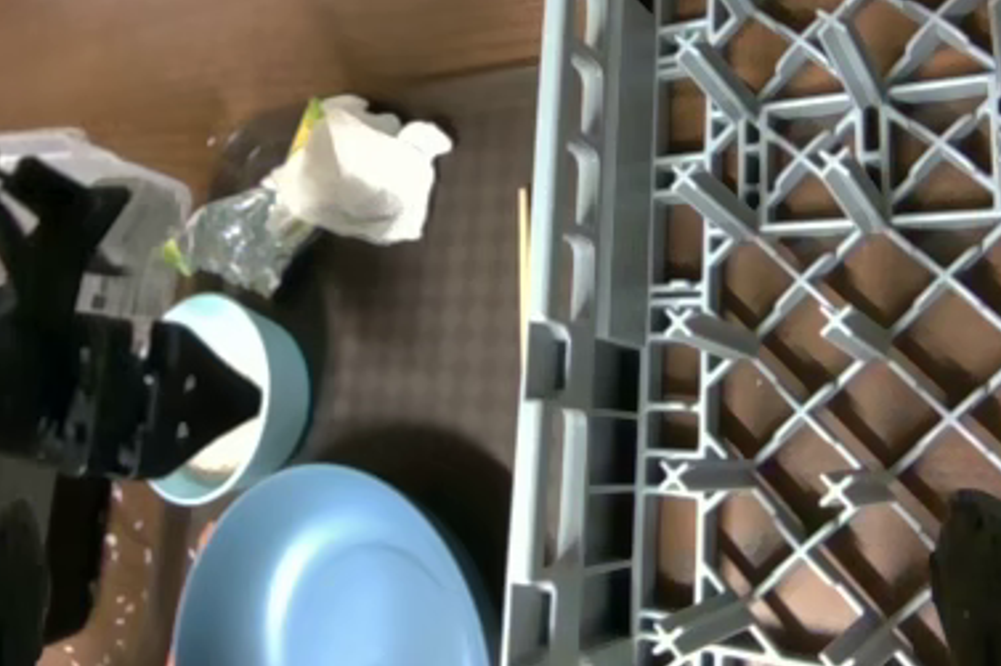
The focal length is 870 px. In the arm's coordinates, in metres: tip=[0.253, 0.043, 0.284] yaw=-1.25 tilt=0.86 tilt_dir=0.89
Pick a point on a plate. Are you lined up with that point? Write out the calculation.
Plate: pixel (330, 630)
Where the gripper would land if lowered straight down: (867, 516)
Gap right in the image ≈ -0.287 m
Gap up in the image ≈ -0.067 m
Image right, in the arm's axes = (cos(yaw), sin(yaw)) = (cos(-1.25), sin(-1.25)) = (0.315, -0.949)
Image up, in the arm's axes = (-sin(yaw), cos(yaw)) = (0.949, 0.315)
Move = gap right * image right + gap up * image up = -0.287 * (0.315, -0.949) + (-0.067) * (0.949, 0.315) = (-0.154, 0.251) m
Goal = tip + move = (0.253, 0.043) + (-0.154, 0.251) = (0.099, 0.294) m
Distance to move = sqrt((-0.154)^2 + 0.251^2) = 0.294 m
Lined up (within 0.02 m)? 0.294 >= 0.02, so no
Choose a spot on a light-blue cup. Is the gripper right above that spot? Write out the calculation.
Light-blue cup: pixel (234, 333)
Where the gripper would land if lowered straight down: (867, 516)
Gap right in the image ≈ -0.350 m
Gap up in the image ≈ 0.095 m
Image right, in the arm's axes = (cos(yaw), sin(yaw)) = (cos(-1.25), sin(-1.25)) = (0.315, -0.949)
Image up, in the arm's axes = (-sin(yaw), cos(yaw)) = (0.949, 0.315)
Move = gap right * image right + gap up * image up = -0.350 * (0.315, -0.949) + 0.095 * (0.949, 0.315) = (-0.020, 0.362) m
Goal = tip + move = (0.253, 0.043) + (-0.020, 0.362) = (0.233, 0.405) m
Distance to move = sqrt((-0.020)^2 + 0.362^2) = 0.363 m
Lined up (within 0.02 m)? 0.363 >= 0.02, so no
